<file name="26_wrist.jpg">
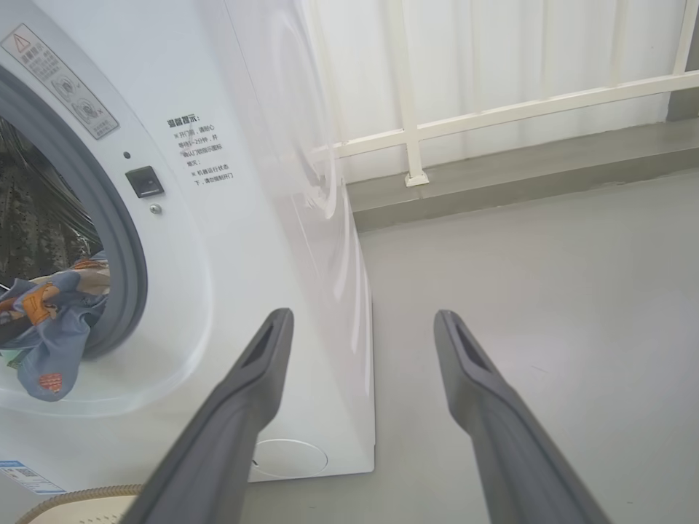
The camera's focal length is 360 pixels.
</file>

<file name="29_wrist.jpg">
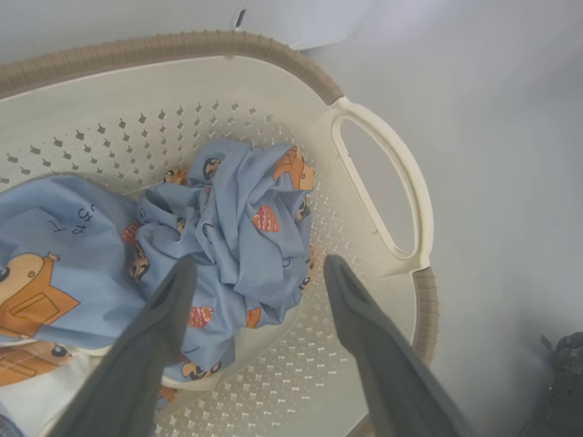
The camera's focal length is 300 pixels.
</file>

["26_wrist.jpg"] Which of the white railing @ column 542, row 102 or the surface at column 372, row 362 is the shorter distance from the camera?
The surface at column 372, row 362.
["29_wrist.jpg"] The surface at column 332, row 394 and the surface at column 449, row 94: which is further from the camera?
The surface at column 449, row 94.
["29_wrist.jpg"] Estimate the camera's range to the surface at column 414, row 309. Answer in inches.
7.9 inches.
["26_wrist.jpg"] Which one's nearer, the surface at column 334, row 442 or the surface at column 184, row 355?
The surface at column 184, row 355.
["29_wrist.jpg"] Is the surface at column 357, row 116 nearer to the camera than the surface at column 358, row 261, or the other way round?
The surface at column 357, row 116.
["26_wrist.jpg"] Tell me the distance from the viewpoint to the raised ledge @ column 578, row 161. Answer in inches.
33.5 inches.
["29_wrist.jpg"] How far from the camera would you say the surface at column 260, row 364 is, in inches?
10.6 inches.
